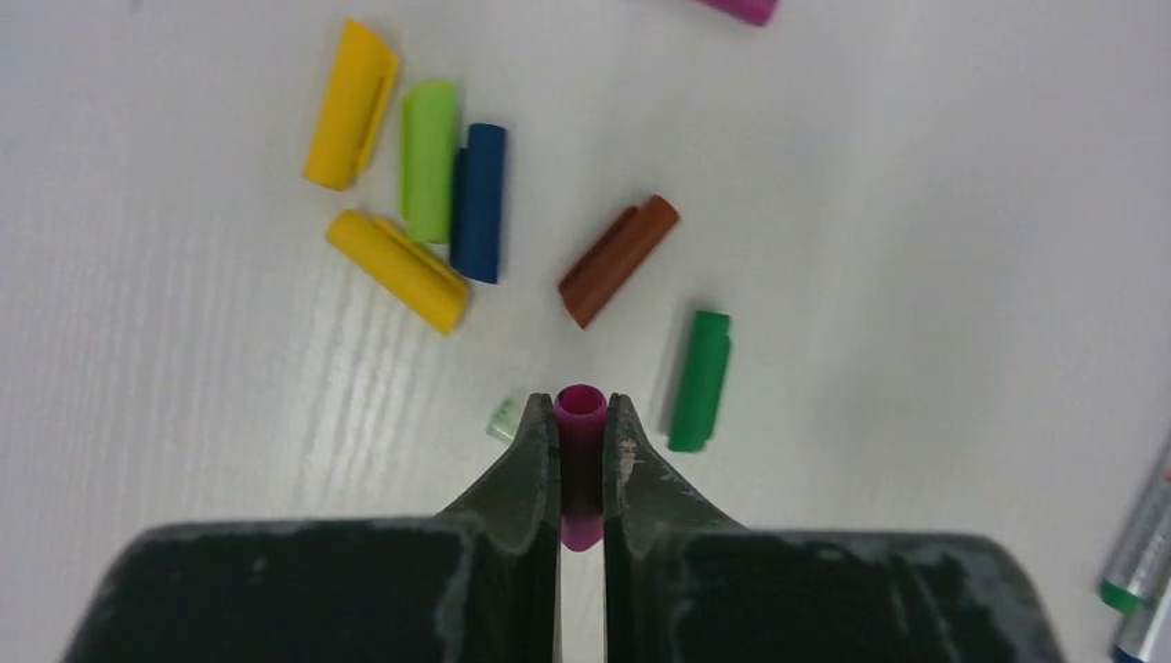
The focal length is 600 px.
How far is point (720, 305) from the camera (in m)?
0.179
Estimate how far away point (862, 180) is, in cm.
17.8
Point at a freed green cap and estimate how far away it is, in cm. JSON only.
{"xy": [709, 344], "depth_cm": 17.2}
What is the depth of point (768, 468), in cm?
18.9
